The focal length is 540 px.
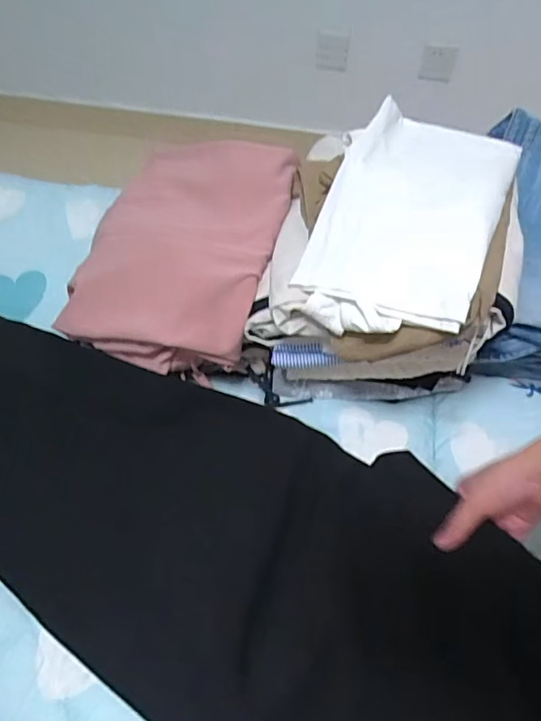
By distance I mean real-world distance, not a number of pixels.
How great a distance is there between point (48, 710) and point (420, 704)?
1.217 feet

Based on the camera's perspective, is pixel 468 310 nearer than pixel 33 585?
Yes

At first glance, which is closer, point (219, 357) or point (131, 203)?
point (219, 357)

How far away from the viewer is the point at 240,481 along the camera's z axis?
649 mm

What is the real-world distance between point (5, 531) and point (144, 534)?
154 mm

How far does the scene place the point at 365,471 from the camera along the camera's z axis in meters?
0.64

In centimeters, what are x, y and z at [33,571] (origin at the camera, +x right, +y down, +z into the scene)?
(-25.9, 23.1, 58.6)

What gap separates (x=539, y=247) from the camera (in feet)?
2.08

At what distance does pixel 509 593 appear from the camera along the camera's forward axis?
0.57 m

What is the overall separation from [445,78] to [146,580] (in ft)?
4.32

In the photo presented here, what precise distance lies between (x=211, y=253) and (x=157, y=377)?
16.5cm

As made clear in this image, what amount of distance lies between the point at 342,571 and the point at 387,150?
468mm

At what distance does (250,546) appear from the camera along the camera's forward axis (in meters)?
0.62

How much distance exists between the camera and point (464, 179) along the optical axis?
1.841ft

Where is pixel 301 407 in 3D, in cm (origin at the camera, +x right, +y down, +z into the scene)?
(4.1, 6.1, 69.6)

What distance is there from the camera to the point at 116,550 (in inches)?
23.93

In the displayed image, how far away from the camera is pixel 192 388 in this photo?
65.7cm

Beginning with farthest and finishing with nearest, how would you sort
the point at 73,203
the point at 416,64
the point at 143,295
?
the point at 416,64
the point at 73,203
the point at 143,295

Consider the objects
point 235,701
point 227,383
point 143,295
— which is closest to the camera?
point 235,701

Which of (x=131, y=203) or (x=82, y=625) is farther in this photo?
(x=131, y=203)

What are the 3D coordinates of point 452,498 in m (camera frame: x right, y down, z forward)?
(0.187, 0.142, 0.550)

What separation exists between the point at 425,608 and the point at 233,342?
14.15 inches

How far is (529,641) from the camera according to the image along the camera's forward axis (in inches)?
21.44
